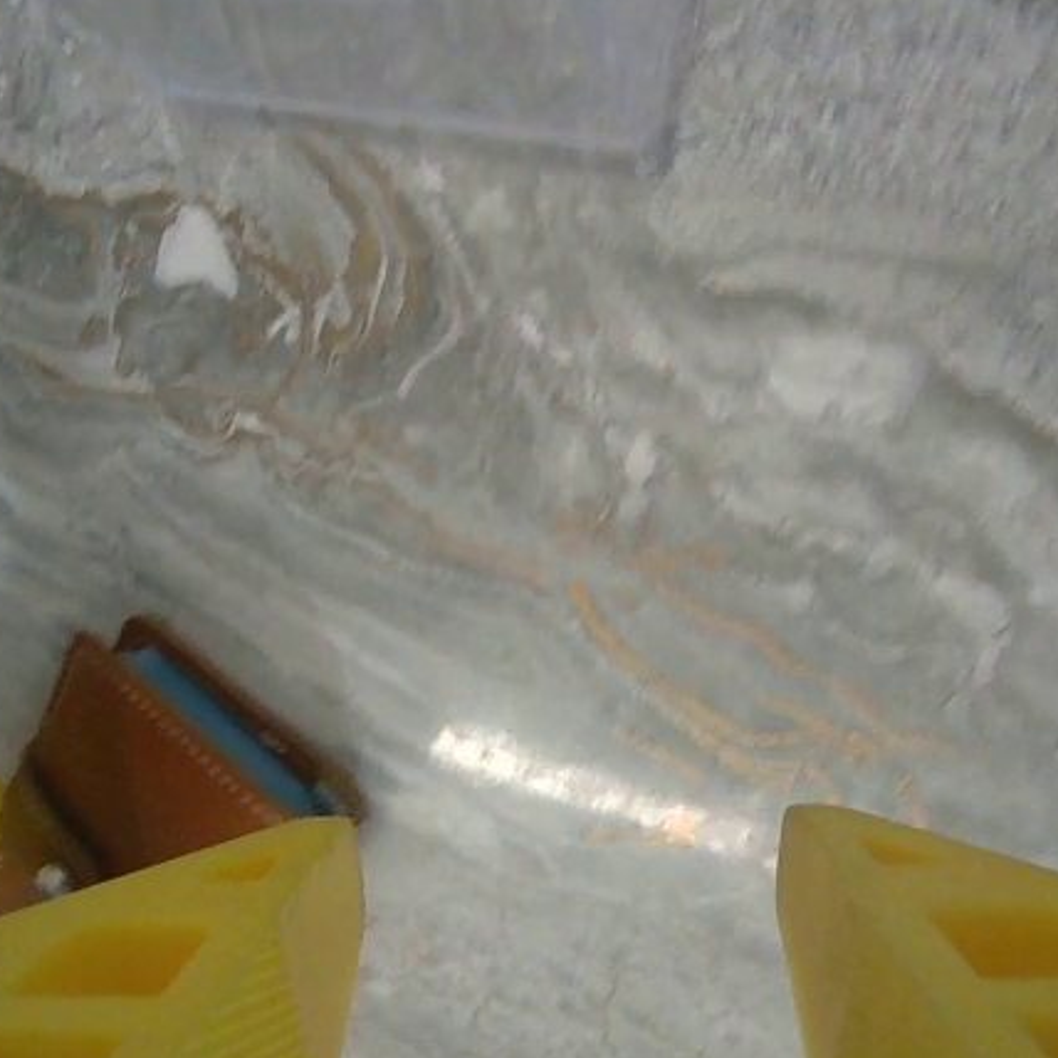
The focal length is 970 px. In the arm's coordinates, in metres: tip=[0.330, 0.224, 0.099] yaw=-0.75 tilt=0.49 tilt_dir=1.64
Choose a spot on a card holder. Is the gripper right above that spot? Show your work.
Card holder: pixel (137, 765)
Spot straight below the gripper: (742, 639)
Gap right in the image ~ -0.126 m
Gap up in the image ~ -0.034 m
Image right, in the arm's axes = (cos(yaw), sin(yaw)) = (cos(-0.75), sin(-0.75)) = (0.732, -0.682)
Image up, in the arm's axes = (-sin(yaw), cos(yaw)) = (0.682, 0.732)
Move = gap right * image right + gap up * image up = -0.126 * (0.732, -0.682) + (-0.034) * (0.682, 0.732) = (-0.115, 0.061) m
Target = tip + move = (0.330, 0.224) + (-0.115, 0.061) = (0.215, 0.285) m
Distance to move = sqrt((-0.115)**2 + 0.061**2) = 0.130 m
Lined up (within 0.02 m)? 0.130 >= 0.02, so no
